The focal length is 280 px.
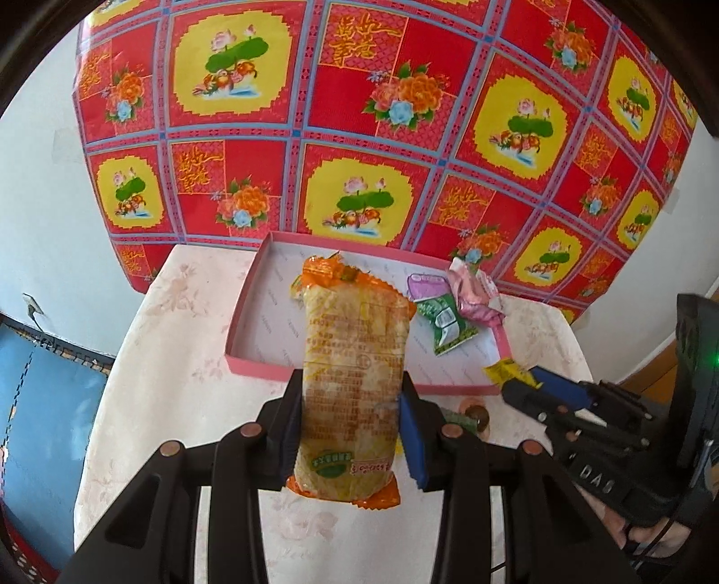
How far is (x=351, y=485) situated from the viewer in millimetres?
95

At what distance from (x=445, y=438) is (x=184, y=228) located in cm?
35.7

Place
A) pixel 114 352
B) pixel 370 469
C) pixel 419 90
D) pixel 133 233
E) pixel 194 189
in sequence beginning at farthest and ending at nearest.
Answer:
pixel 114 352 → pixel 133 233 → pixel 194 189 → pixel 419 90 → pixel 370 469

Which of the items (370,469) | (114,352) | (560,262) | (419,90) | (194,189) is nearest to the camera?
(370,469)

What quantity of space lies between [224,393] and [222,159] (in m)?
0.229

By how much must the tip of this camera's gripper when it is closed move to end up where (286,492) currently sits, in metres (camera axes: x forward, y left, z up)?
(0.039, 0.046, -0.106)

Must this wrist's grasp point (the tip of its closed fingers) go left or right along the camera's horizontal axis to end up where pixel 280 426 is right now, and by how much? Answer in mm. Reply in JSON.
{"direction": "left", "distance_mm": 21}

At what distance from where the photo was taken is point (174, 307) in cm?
24.9

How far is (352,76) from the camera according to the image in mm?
177

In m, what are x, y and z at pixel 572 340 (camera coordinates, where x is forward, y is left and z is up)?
(0.330, -0.361, -0.054)

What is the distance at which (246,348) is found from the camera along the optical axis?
0.789 feet

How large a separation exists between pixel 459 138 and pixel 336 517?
35.1 centimetres

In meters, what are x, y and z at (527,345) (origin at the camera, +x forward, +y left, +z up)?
(0.313, -0.243, -0.053)

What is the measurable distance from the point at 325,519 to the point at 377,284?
7.04 inches

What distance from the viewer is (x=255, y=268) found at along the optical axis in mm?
279

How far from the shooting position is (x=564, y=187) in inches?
9.24

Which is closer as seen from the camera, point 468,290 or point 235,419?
point 235,419

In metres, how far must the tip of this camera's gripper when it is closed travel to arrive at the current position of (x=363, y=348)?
0.034

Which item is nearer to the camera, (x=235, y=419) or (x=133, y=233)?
(x=235, y=419)

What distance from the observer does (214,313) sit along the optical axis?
259 mm

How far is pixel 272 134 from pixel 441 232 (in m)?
0.219

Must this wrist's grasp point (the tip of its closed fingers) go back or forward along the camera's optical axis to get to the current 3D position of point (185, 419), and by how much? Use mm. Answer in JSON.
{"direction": "forward", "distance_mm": 55}

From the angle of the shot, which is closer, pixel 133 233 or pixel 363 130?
pixel 363 130

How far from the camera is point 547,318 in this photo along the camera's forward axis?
1.176 ft

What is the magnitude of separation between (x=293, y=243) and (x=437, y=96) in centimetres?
23.0

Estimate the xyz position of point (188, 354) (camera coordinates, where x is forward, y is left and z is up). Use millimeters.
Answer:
(223, 149, -45)

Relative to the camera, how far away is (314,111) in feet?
0.669
